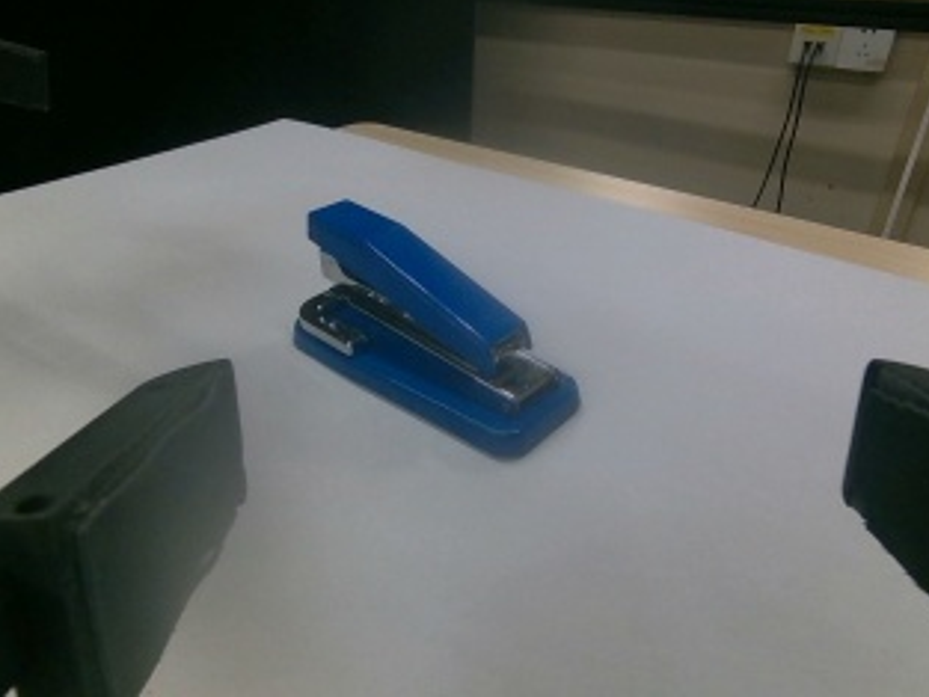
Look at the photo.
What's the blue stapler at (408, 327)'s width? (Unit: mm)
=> 58mm
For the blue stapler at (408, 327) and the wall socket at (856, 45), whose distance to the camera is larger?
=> the wall socket
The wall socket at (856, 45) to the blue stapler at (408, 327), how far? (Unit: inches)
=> 50.9in
